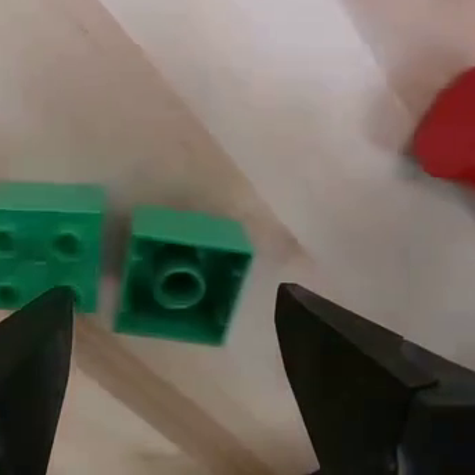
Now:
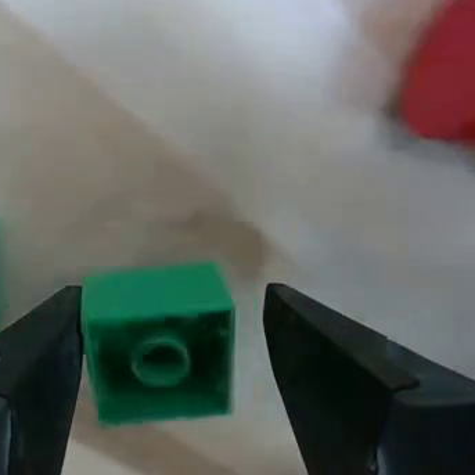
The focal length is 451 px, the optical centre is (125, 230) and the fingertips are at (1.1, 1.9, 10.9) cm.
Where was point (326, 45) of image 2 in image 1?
[360, 90]
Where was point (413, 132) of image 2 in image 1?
[422, 170]
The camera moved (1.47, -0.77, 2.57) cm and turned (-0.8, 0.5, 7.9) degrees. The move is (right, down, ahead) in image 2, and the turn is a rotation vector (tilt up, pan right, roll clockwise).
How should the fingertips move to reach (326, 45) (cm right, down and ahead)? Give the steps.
In image 1: (360, 90)
Lens distortion: small
Corrected for the turn = (360, 90) rotated by (0.8, -0.5, -7.9) degrees = (334, 53)
Disparity in x = 334 - 326 = 8 px, too small to triangulate
Estimated depth ≈ 9.0 cm
Right of the camera = (x - centre x) · depth / focal length = (326 - 125) · 9.0 / 451 = 4.0 cm
Down from the camera = (y - centre y) · depth / focal length = (45 - 230) · 9.0 / 451 = -3.7 cm
From the fingertips = (right, down, depth) - fingertips = (4.0, -3.7, 9.0) - (1.1, 1.9, 10.9) = (2.9, -5.6, -1.9) cm
Is that point where the fingertips would close? no
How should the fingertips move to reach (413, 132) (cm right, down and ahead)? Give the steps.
In image 1: (422, 170)
Lens distortion: small
Corrected for the turn = (422, 170) rotated by (0.8, -0.5, -7.9) degrees = (406, 124)
Disparity in y = 124 - 132 = -8 px, too small to triangulate
Estimated depth ≈ 9.8 cm
Right of the camera = (x - centre x) · depth / focal length = (413 - 125) · 9.8 / 451 = 6.3 cm
Down from the camera = (y - centre y) · depth / focal length = (132 - 230) · 9.8 / 451 = -2.1 cm
From the fingertips = (right, down, depth) - fingertips = (6.3, -2.1, 9.8) - (1.1, 1.9, 10.9) = (5.2, -4.0, -1.1) cm
Is that point where the fingertips would close? no
